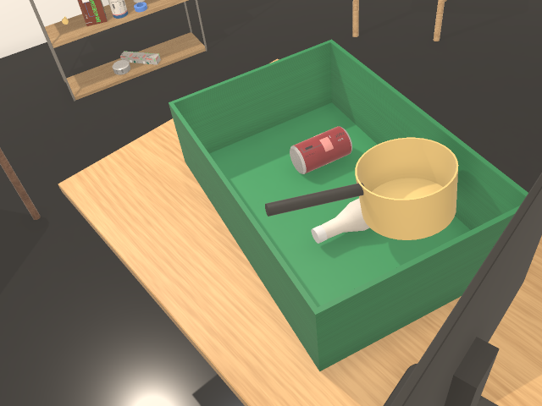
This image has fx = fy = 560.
Comparing the point at x=355, y=145 with the point at x=442, y=282, the object at greater depth is the point at x=355, y=145.
The camera depth at the can at x=321, y=150 is 1.18 meters.
Between the pot at x=395, y=179 and the can at x=321, y=150, the distance is 0.18 meters.
